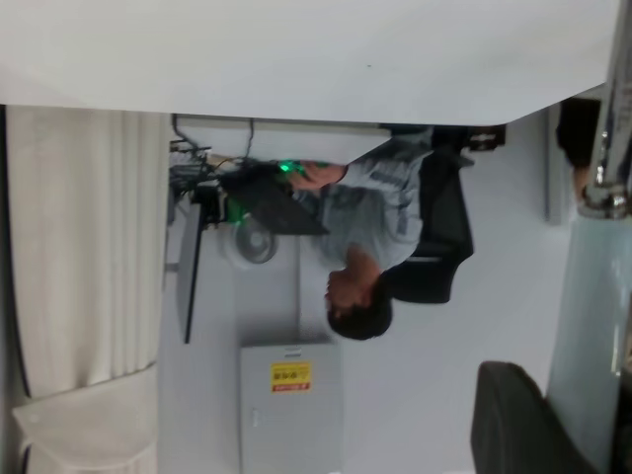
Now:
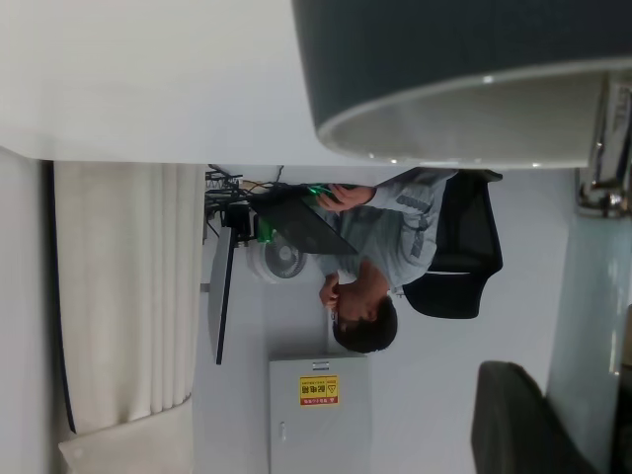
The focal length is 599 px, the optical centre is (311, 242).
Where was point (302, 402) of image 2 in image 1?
[274, 388]
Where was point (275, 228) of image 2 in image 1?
[246, 209]
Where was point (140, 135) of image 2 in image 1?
[95, 67]
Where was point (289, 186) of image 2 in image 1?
[260, 162]
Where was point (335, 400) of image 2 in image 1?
[307, 387]
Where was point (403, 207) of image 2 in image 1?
[378, 184]
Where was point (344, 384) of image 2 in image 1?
[316, 372]
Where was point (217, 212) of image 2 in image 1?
[186, 193]
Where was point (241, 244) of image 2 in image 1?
[211, 226]
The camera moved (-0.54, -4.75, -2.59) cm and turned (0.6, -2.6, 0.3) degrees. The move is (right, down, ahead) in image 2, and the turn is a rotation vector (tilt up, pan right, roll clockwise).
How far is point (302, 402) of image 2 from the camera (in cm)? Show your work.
Match in image 1: (274, 388)
Lens distortion: small
Without the rotation = (274, 388) rotated by (-0.6, 2.6, -0.3) degrees = (302, 395)
Disparity in y = 395 − 402 = -7 px, too small to triangulate
Estimated depth ≈ 365.1 cm
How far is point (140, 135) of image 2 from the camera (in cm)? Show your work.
Match in image 1: (95, 67)
Lens distortion: small
Without the rotation = (95, 67) rotated by (-0.6, 2.6, -0.3) degrees = (125, 77)
Disparity in y = 77 − 135 = -58 px
Pixels from centre = 77 − 242 = -165 px
Depth = (focal length × move down − pixels from centre × move ahead) / disparity = (599 × (-4.75) − (-165) × (-2.59)) / (-58) = (-2845.25 − 427.35) / (-58) = -3272.6 / (-58) = 56.4 cm
